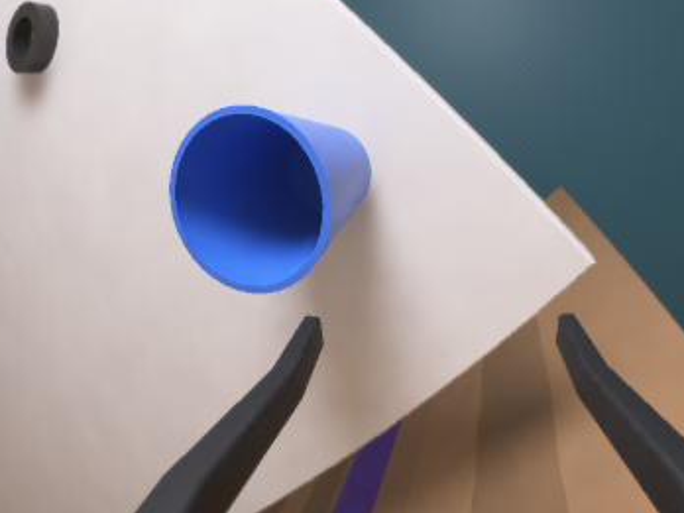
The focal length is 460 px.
From the camera, how far is point (663, 223), in inches?
Answer: Roughly 34.3 in
What is the true 3D distance from the cup at (264, 193) to point (59, 197), in inches?
Answer: Roughly 8.3 in
The cup at (264, 193) — depth, in inches?
Answer: Roughly 8.9 in
